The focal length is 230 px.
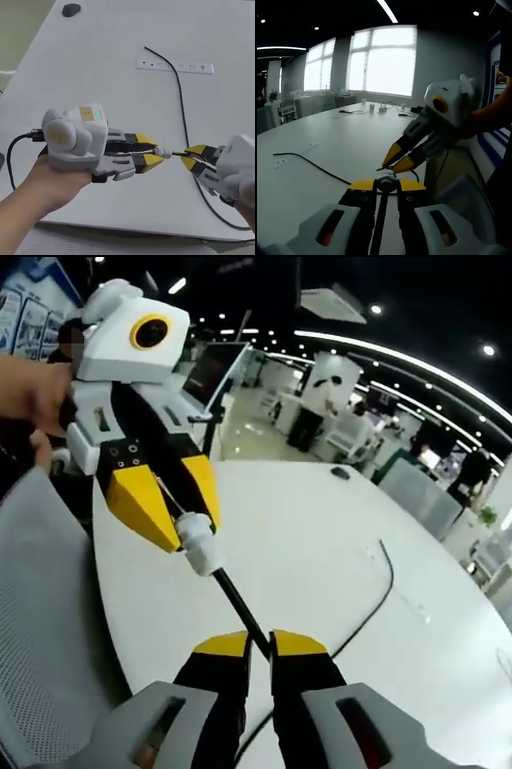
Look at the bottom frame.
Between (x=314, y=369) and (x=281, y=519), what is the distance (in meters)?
5.979

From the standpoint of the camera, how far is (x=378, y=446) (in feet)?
15.826

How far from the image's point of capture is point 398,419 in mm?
4730

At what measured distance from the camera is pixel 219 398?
0.701 metres

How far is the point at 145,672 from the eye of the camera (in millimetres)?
203

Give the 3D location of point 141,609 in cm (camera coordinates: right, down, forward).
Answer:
(-16.4, 13.7, 27.2)

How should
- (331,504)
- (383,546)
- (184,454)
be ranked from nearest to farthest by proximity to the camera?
(184,454) < (383,546) < (331,504)

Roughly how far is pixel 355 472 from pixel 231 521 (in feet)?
3.024

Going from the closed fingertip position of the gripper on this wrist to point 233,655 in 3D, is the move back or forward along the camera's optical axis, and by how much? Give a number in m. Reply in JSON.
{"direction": "back", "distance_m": 0.048}

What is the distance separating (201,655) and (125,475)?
3.49 inches

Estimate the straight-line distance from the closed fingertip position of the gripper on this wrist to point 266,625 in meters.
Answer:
0.221

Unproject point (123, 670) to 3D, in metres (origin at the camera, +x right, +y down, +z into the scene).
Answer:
(-0.165, 0.194, 0.193)

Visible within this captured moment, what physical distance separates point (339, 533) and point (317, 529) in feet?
0.248

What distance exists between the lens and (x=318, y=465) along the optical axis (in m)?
1.001

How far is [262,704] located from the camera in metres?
0.212

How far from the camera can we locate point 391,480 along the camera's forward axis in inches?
41.03

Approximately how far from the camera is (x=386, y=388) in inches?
193.57

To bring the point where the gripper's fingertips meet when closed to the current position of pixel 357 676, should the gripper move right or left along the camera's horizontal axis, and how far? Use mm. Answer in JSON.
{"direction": "right", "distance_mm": 166}

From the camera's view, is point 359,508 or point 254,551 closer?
point 254,551

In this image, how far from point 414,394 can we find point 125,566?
7017 mm

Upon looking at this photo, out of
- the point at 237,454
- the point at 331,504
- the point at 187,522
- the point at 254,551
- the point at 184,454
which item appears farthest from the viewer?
the point at 237,454

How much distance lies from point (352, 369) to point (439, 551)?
5.897 meters

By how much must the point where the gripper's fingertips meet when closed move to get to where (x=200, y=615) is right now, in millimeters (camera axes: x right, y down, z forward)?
(-84, 83, 176)

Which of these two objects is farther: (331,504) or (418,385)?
(418,385)

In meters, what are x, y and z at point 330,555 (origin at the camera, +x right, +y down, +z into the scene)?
(0.174, 0.097, 0.502)

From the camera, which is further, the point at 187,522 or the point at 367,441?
the point at 367,441

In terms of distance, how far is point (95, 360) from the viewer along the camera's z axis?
8.4cm
